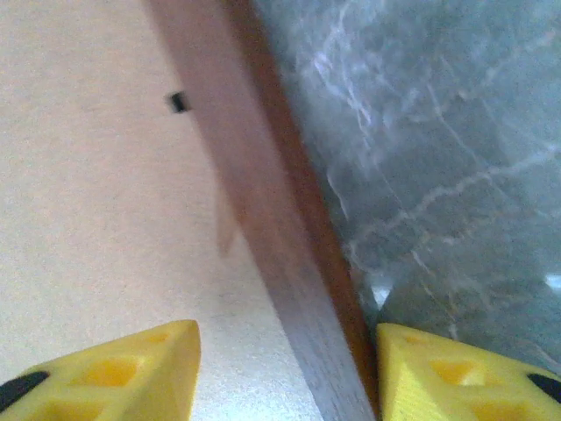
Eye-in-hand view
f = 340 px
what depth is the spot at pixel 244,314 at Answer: 10.7 centimeters
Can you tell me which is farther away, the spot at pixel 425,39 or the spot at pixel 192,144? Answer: The spot at pixel 192,144
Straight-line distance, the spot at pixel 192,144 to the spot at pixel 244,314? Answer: 5.4 centimeters
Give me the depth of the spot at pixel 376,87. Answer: 7.0 centimeters
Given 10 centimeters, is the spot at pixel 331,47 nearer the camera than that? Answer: Yes
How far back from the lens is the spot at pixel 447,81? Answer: 6.5 centimeters
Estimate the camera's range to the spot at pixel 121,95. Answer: 9.1 centimeters
